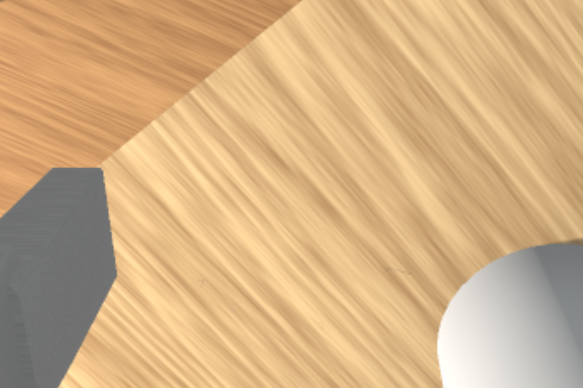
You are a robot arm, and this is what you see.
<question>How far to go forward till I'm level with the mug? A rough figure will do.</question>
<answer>4 centimeters</answer>
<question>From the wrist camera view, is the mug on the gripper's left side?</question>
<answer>no</answer>
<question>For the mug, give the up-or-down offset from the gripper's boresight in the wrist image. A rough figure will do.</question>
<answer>down 6 centimeters</answer>
